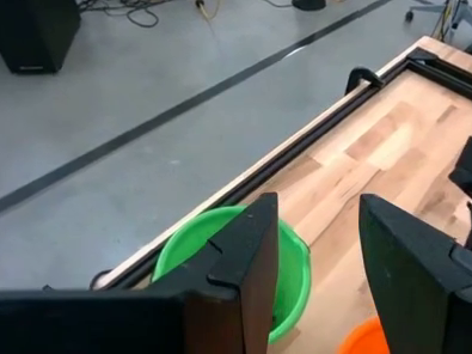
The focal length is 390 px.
required lateral move for the green bucket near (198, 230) = left
forward reach from the gripper tips to the green bucket (cm) = 30.3
